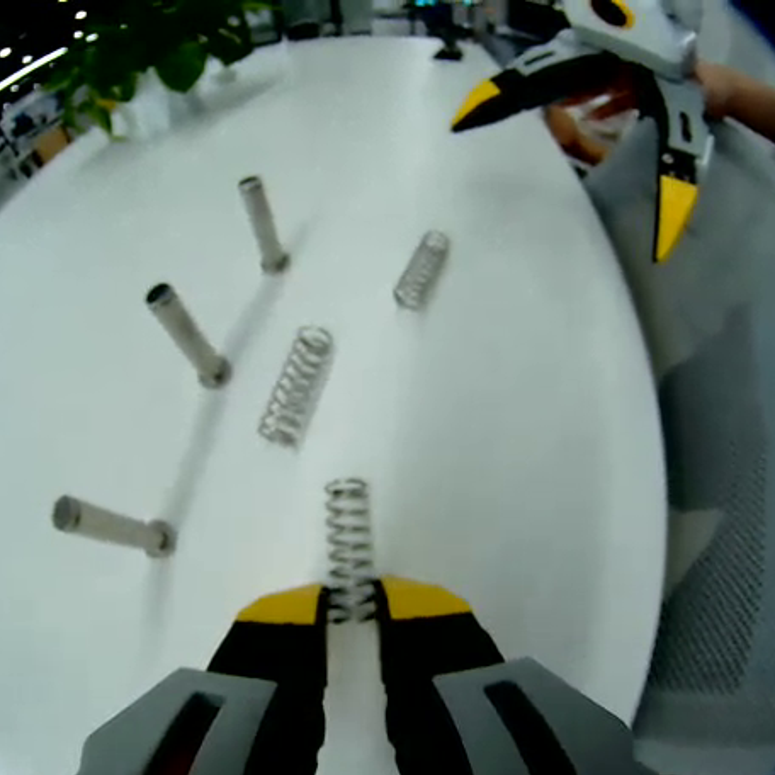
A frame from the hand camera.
[request] If the pins were slid straight up to the top edge of the photo, would it still be in the right half?
[reply] no
[request] To crop the pins out of this picture while leaving the spring in, which edge, right or left, should the crop come from?
[reply] left
[request] If you cropped rows off the top of the photo one at a time, which of the pins or the spring would disappear first?
[reply] the pins
